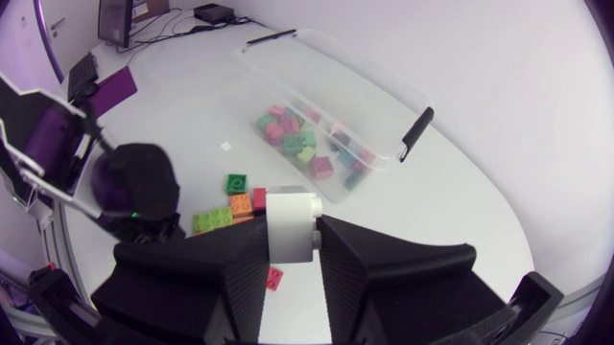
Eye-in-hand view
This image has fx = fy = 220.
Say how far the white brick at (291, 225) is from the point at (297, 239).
0.3 inches
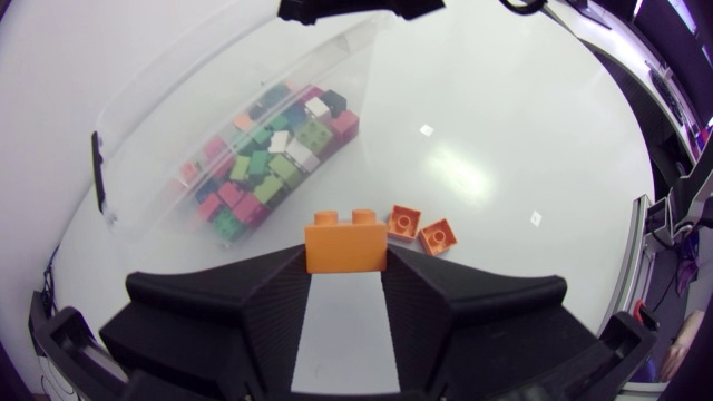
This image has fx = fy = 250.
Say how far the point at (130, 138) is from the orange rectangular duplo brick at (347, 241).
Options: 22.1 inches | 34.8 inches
22.1 inches
